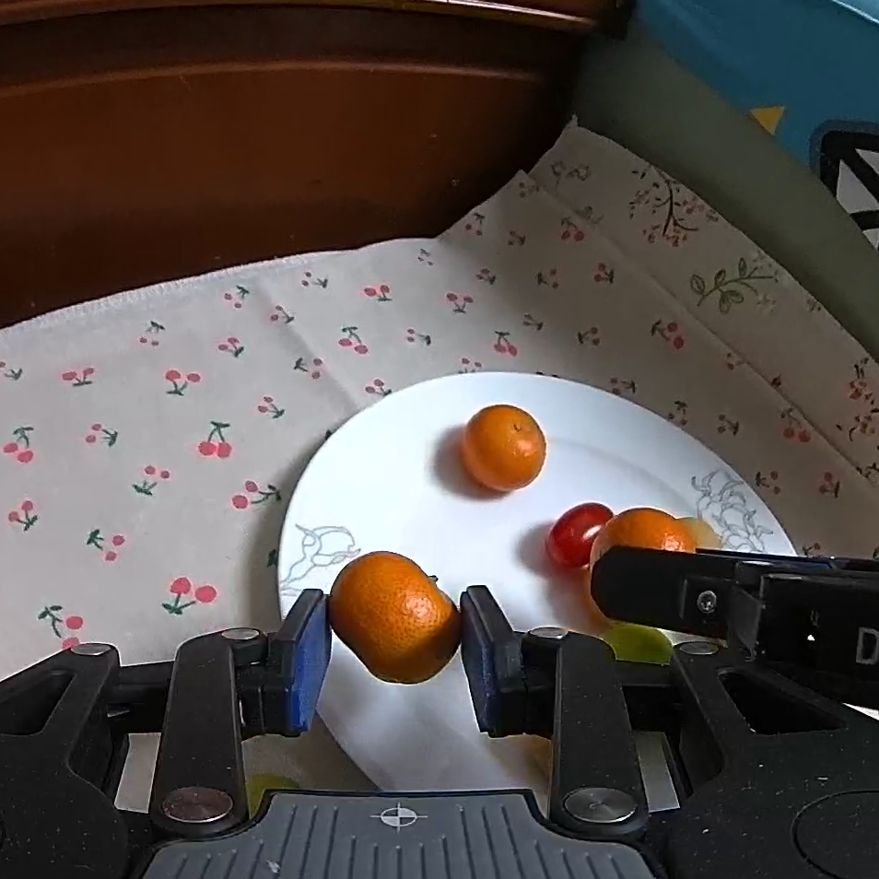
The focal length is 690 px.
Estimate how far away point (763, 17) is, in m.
0.252
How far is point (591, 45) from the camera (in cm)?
36.0
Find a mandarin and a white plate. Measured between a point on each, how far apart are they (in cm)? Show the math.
Mandarin: pixel (391, 615), depth ≈ 13.8 cm
White plate: pixel (386, 486), depth ≈ 24.7 cm
Difference across the image ≈ 1.9 cm
Depth difference = 24.7 − 13.8 = 10.9 cm
Straight-line distance = √(difference across the image² + depth difference²) = √(1.9² + 10.9²) = 11.1 cm
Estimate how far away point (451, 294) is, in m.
0.357
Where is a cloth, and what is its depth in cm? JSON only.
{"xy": [94, 469], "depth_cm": 23.5}
